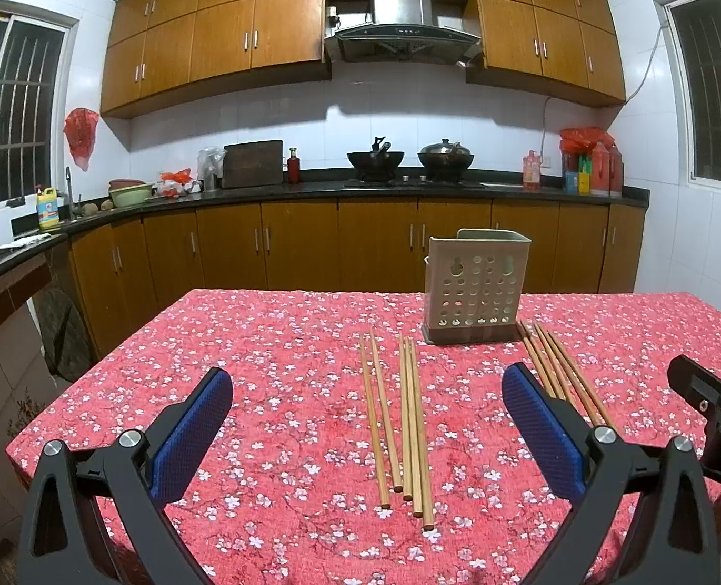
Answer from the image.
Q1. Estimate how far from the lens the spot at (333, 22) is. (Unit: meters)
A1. The spot at (333, 22) is at a depth of 1.548m.

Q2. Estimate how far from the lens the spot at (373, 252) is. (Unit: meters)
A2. The spot at (373, 252) is at a depth of 1.559m.

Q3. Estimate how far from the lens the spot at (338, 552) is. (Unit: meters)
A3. The spot at (338, 552) is at a depth of 0.163m.

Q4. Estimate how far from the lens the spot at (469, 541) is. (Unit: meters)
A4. The spot at (469, 541) is at a depth of 0.163m.

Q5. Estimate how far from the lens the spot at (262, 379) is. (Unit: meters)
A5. The spot at (262, 379) is at a depth of 0.350m.

